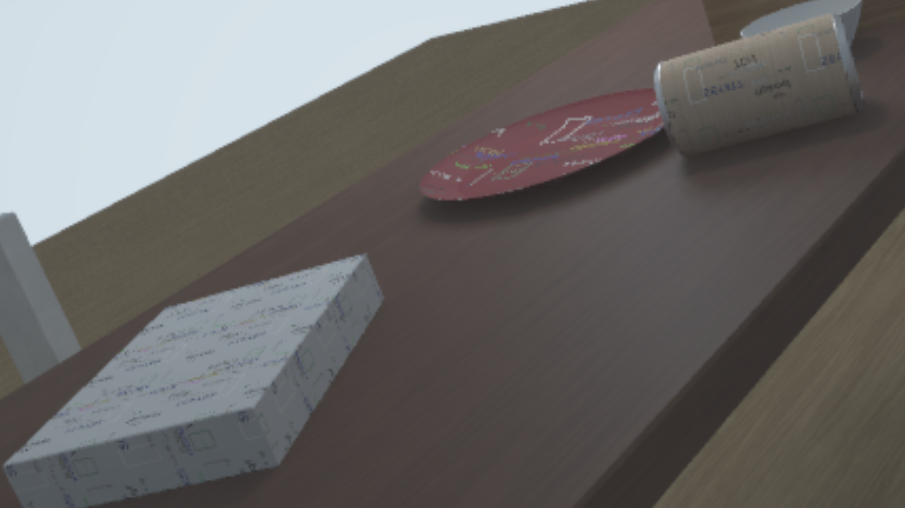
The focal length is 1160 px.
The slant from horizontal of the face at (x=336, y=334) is 90 degrees.
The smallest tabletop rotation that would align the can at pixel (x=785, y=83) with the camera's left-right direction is 17 degrees.
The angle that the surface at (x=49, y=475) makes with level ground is 90 degrees.
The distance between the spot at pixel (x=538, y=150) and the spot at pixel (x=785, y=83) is 0.25 m.
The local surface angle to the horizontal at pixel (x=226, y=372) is 0 degrees.
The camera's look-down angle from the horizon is 17 degrees.
